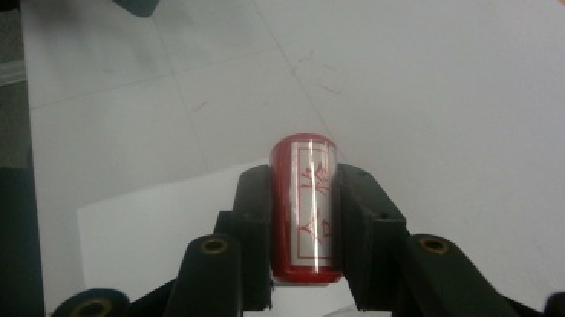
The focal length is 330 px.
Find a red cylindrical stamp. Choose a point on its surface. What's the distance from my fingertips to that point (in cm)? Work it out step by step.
Where the fingertips would meet: at (299, 193), depth ≈ 11.2 cm
Red cylindrical stamp: at (303, 153), depth ≈ 9.7 cm
Forward = object depth − fingertip depth = 9.7 − 11.2 = -1.5 cm
Right of the fingertips ≈ 0.0 cm
Down from the fingertips ≈ -1.2 cm
Total distance = √(forward² + right² + down²) = √((-1.5)² + 0.0² + (-1.2)²) = 1.9 cm
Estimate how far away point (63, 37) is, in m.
0.275
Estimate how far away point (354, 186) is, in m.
0.088
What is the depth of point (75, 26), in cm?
28.2
